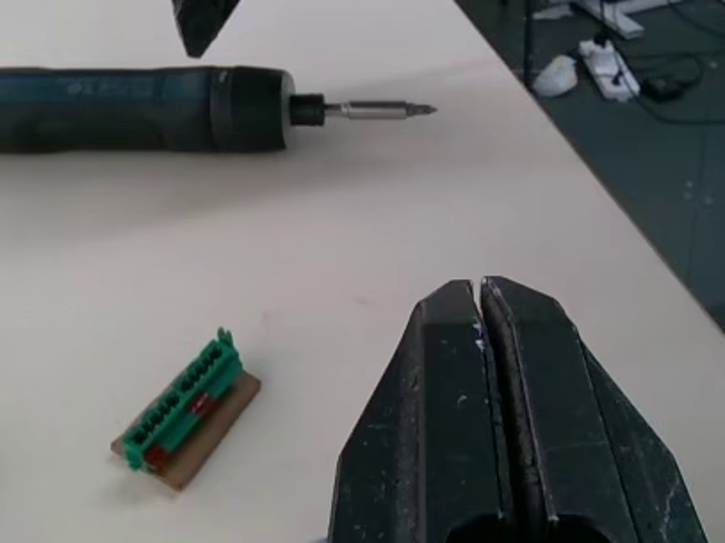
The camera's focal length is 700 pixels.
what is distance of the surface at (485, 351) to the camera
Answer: approximately 74 mm
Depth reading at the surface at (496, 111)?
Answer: approximately 324 mm
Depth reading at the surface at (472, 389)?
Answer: approximately 68 mm
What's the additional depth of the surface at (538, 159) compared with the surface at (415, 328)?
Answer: approximately 221 mm
